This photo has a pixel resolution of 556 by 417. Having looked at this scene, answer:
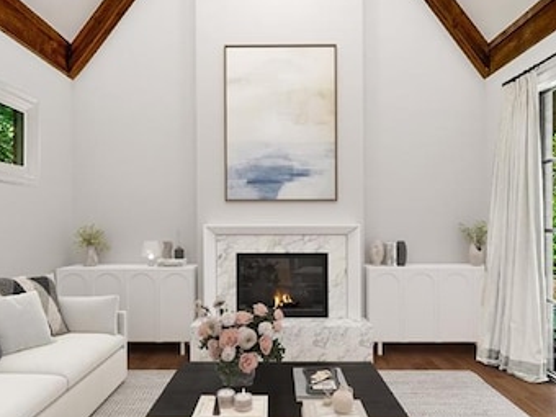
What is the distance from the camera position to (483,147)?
5.90 meters

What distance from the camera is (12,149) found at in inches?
195

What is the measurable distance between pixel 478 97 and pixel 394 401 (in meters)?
3.96

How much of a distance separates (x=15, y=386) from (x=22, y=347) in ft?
2.36

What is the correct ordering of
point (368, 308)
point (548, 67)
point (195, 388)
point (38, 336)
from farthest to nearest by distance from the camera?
point (368, 308), point (548, 67), point (38, 336), point (195, 388)

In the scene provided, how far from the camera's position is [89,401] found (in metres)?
3.50

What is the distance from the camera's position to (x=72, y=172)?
599 cm

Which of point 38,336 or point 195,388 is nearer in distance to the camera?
point 195,388

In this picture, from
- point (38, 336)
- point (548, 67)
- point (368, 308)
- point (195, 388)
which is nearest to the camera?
point (195, 388)

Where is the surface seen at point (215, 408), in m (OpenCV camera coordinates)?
(-0.28, 0.90, 2.62)

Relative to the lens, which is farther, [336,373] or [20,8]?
[20,8]

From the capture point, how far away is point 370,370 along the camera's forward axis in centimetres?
347

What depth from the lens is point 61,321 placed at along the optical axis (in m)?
4.10

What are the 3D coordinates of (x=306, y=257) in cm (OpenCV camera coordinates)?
(26, 45, 535)

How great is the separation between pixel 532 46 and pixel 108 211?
427 cm

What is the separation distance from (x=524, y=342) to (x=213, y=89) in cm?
343

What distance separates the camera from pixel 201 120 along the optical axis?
541 centimetres

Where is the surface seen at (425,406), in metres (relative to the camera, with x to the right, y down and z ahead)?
(0.98, 1.31, 3.84)

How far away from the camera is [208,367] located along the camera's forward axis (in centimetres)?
353

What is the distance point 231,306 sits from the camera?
5.30 meters

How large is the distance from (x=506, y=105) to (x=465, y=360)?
2.25 metres

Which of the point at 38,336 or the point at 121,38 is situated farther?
the point at 121,38

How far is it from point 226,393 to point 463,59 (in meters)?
4.58
